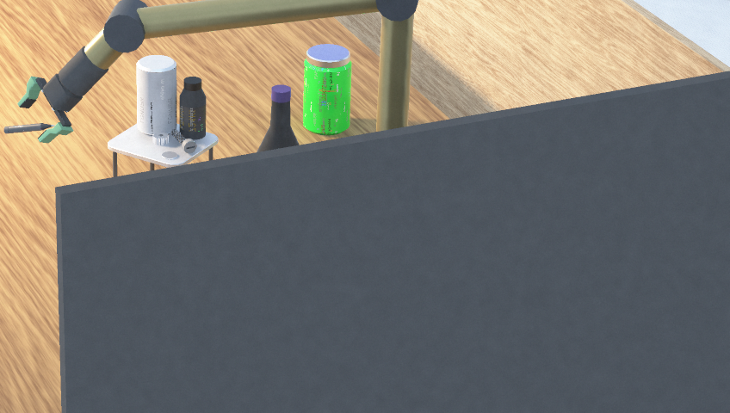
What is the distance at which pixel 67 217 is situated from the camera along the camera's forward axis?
2895 mm

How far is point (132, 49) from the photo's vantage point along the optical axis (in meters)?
3.357

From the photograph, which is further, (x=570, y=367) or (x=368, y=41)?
(x=368, y=41)

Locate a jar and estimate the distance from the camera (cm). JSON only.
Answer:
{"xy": [327, 89], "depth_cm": 420.5}

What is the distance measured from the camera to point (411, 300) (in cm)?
317.9

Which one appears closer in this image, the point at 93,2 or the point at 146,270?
the point at 146,270

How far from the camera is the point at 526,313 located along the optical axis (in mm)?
3275

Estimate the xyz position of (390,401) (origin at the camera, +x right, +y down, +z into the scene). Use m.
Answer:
(0.034, 0.263, 3.238)

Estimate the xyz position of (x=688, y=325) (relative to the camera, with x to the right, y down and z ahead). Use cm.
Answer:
(46.0, 16.9, 341.5)

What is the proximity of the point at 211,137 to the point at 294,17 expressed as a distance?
71.4 centimetres

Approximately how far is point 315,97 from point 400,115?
863 mm

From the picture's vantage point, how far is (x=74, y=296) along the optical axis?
2948 mm

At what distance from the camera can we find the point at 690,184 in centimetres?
330.2

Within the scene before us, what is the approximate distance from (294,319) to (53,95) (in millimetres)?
559

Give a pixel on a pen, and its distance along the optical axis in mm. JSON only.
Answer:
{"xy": [27, 127], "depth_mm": 3459}

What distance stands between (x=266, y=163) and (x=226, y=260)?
0.451 ft

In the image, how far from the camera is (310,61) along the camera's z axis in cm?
420.1

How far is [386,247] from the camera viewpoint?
122.94 inches

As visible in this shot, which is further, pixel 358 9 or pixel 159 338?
pixel 358 9
